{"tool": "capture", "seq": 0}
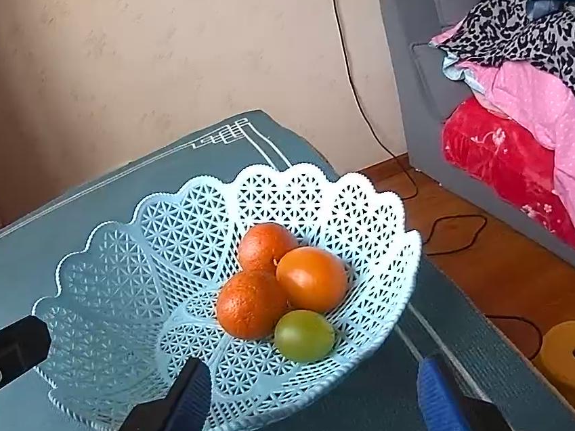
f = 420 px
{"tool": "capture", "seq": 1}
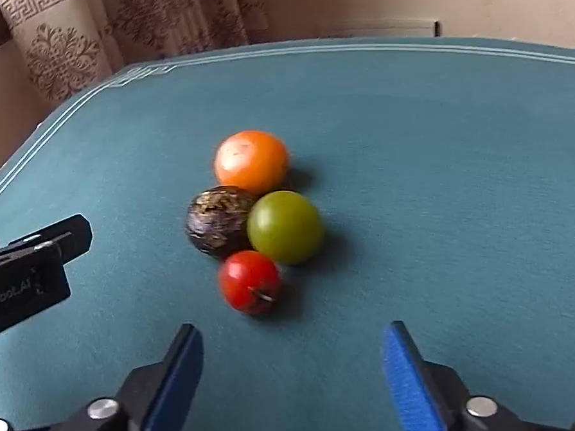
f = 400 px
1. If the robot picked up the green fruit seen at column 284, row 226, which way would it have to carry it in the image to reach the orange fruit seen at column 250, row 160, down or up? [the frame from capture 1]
up
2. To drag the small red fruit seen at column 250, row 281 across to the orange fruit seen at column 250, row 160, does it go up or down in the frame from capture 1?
up
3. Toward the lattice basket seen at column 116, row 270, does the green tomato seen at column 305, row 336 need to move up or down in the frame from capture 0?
up
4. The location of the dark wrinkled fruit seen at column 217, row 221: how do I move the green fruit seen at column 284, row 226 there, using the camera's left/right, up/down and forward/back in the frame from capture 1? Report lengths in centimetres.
left by 3.3 cm / up by 0.2 cm / forward by 2.0 cm
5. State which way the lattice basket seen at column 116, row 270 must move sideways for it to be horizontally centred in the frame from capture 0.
right
